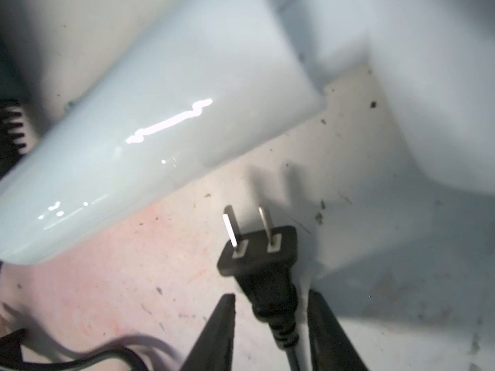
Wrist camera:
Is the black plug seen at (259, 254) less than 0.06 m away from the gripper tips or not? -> yes
